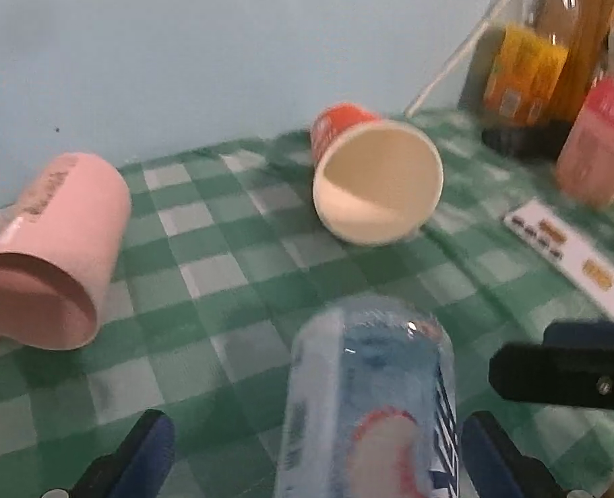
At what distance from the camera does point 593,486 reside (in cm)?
16.4

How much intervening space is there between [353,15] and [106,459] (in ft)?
1.303

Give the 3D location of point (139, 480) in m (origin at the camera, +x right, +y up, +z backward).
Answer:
(-0.041, -0.054, -0.081)

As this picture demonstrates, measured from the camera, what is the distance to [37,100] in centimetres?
25.2

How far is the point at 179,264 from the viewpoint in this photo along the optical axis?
0.827 ft

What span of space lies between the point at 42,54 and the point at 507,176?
43.2 centimetres

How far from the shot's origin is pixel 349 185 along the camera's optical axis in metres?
0.309

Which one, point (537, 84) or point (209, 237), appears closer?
point (209, 237)

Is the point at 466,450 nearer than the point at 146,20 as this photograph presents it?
Yes

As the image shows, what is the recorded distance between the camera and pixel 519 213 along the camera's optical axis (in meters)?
0.340

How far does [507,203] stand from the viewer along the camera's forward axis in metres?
0.352

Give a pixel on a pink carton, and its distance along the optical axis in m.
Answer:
[601, 143], 0.344 m

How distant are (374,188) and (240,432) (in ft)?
0.657

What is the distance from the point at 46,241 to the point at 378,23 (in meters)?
0.360

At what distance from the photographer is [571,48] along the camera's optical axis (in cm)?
40.9

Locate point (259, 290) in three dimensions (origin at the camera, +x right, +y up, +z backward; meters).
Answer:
(-0.028, -0.024, -0.244)

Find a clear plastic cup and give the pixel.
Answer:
(372, 445)

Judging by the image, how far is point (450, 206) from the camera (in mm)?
336

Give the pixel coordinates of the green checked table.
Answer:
(218, 277)
